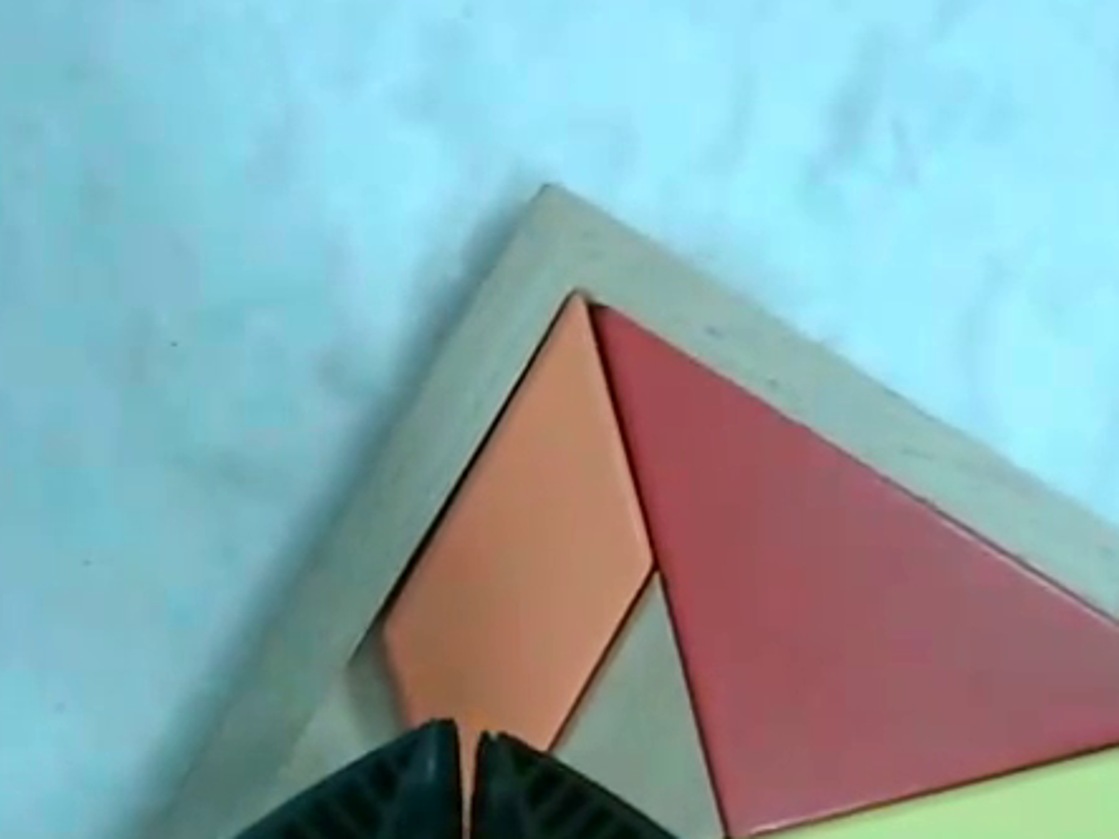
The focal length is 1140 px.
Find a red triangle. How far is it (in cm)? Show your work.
Position in the image: (877, 658)
Opposite edges: (725, 819), (920, 503)
Apparent size = sqrt((920 - 725)^2 + (819 - 503)^2) = 371 px
Physical size ≈ 4.6 cm
Distance = focal length * physical size / apparent size = 1140 * 4.6 / 371 = 14.1 cm
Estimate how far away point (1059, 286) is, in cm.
14.7
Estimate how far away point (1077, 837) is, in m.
0.14
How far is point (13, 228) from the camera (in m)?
0.14
